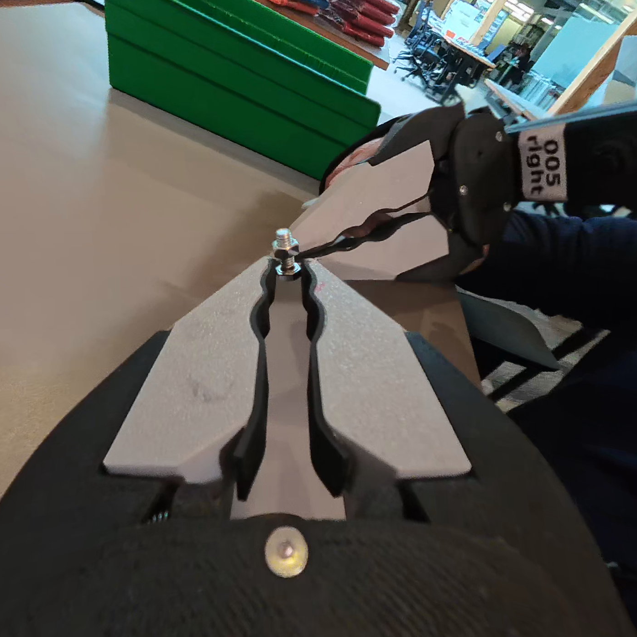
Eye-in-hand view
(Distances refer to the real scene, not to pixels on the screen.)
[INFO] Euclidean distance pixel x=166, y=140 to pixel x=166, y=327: 23.0 cm
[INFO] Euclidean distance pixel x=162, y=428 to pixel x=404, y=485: 4.5 cm
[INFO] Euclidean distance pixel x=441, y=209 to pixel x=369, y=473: 17.8 cm
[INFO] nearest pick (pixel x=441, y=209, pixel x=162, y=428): pixel x=162, y=428
